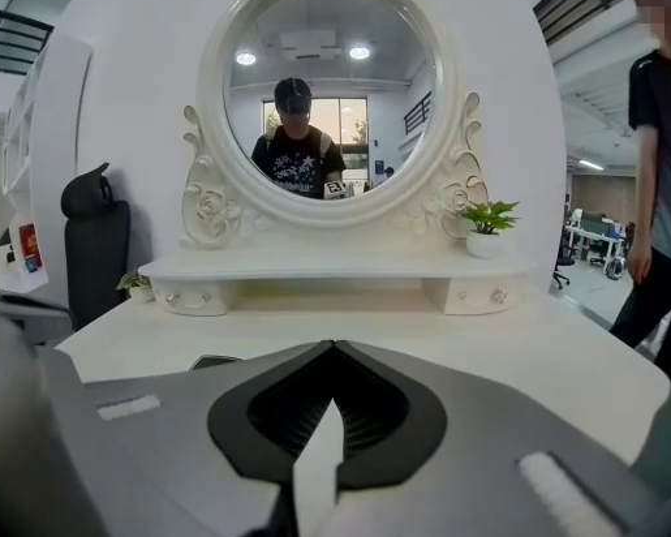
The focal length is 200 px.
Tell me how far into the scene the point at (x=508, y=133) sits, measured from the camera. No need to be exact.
278 mm
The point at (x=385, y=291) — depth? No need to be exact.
403 mm
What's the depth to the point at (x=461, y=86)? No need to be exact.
246 mm
